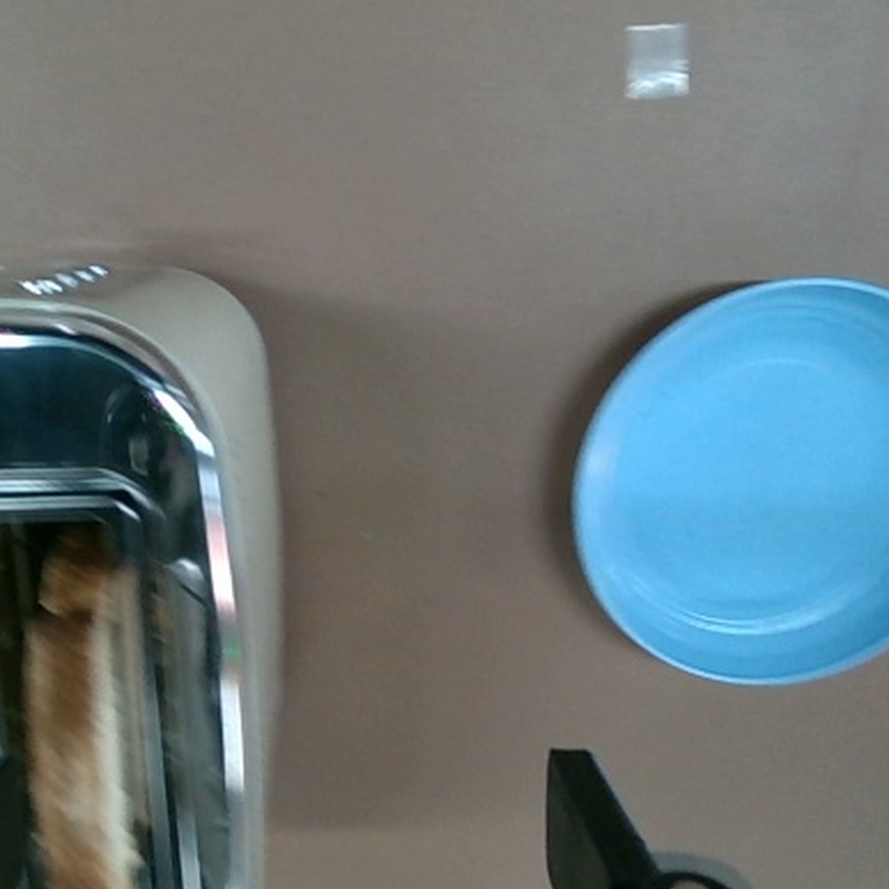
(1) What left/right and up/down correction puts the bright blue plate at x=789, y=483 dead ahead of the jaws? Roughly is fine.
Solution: In the wrist camera view, aligning the jaws with the bright blue plate takes a move of 0.22 m right and 0.02 m up.
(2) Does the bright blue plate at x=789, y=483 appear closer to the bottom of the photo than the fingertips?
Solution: No.
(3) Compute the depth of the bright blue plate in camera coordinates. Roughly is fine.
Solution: The bright blue plate lies at roughly 0.43 m from the camera.
